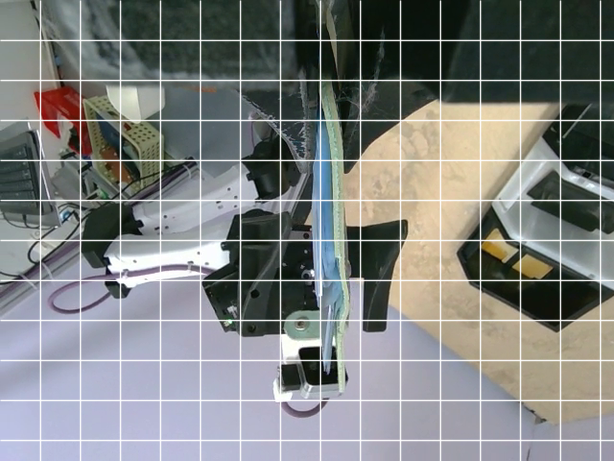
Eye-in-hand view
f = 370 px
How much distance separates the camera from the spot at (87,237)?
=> About 51 cm.
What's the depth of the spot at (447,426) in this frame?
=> About 79 cm.
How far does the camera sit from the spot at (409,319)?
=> About 87 cm.
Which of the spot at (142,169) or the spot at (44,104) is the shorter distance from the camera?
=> The spot at (142,169).
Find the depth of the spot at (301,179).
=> About 79 cm.
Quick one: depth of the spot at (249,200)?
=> About 63 cm.
